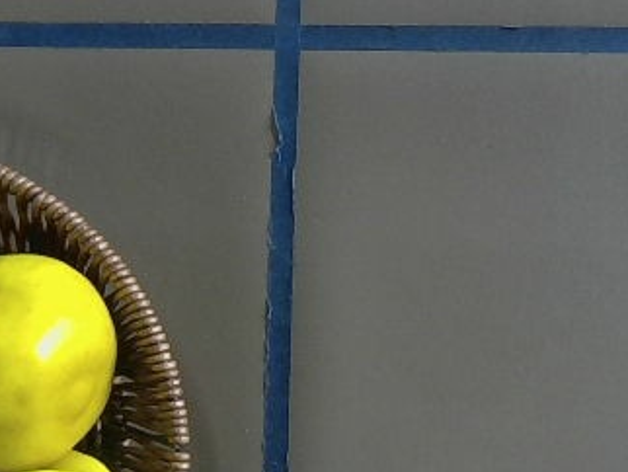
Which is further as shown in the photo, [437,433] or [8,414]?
[437,433]

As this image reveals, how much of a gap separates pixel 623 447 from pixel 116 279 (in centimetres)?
20.2

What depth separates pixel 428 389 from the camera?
354 mm

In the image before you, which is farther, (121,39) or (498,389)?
(121,39)

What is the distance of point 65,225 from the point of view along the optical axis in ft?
1.076

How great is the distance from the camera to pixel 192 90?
370 mm

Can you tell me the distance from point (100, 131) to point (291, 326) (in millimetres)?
111

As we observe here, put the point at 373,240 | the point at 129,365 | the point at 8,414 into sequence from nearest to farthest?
the point at 8,414, the point at 129,365, the point at 373,240

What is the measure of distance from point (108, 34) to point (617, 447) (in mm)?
261

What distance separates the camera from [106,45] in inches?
14.78

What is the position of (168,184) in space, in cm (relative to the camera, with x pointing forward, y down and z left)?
(37.1, -2.1, 5.8)

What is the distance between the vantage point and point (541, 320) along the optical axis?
0.347 meters

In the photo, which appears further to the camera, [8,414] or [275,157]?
[275,157]

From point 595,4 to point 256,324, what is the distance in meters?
0.183

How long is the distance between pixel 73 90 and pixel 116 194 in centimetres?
4.6

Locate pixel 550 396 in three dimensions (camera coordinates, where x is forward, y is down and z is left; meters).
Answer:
(0.346, 0.063, -0.093)

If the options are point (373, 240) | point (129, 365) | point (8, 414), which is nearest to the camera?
point (8, 414)

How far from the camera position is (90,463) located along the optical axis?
0.327 metres

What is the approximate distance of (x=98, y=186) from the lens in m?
0.375

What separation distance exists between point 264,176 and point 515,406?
0.135 meters

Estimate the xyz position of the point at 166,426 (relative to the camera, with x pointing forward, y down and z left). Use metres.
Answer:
(0.326, 0.068, 0.053)

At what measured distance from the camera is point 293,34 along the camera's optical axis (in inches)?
14.32

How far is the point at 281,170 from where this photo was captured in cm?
36.4
